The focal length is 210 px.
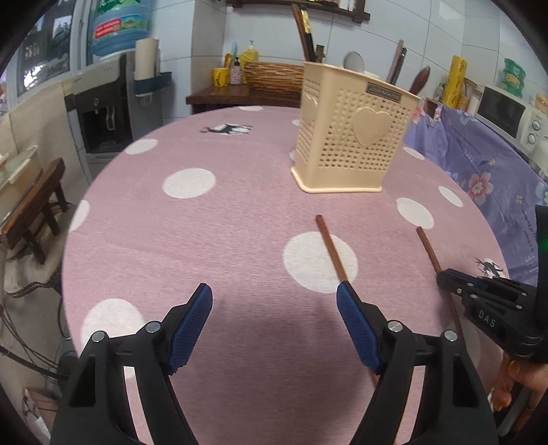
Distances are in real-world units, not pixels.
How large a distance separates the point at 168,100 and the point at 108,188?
2.552ft

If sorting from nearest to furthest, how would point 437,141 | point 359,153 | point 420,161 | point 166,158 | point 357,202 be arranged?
point 359,153 → point 357,202 → point 166,158 → point 420,161 → point 437,141

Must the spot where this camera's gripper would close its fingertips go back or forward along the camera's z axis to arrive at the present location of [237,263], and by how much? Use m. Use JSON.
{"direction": "forward", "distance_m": 0.043}

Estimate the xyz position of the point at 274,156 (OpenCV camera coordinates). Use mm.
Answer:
(-1, -114, 315)

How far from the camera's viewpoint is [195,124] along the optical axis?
16.03 inches

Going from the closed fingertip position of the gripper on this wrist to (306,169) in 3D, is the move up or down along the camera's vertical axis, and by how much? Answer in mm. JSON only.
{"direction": "up", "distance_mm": 106}

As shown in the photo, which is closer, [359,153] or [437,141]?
[359,153]

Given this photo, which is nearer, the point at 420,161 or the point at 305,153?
the point at 305,153

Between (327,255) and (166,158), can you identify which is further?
(166,158)

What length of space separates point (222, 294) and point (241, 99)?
769 millimetres

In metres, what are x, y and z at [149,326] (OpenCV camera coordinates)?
(-0.051, 0.040, 0.069)

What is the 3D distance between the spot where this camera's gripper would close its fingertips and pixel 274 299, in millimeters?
30

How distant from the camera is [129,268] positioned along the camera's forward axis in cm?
15.3

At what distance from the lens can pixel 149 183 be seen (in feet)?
0.79

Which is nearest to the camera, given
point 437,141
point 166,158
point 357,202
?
point 357,202

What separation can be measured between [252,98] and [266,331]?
31.20 inches

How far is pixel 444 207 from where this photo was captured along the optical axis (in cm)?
28.4

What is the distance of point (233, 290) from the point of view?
0.16 meters

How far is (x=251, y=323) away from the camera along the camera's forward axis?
13.9cm

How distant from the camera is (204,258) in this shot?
0.566 feet

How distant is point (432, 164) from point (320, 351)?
0.57 metres

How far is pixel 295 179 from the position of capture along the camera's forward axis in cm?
27.2

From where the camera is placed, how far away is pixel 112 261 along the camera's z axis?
15.4cm

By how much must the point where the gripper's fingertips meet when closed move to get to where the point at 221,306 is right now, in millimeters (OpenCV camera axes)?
(-39, 22, 15)

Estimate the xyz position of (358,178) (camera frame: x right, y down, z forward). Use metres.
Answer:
(0.110, -0.067, 0.256)

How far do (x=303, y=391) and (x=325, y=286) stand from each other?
8.7cm

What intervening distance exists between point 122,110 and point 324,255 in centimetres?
81.9
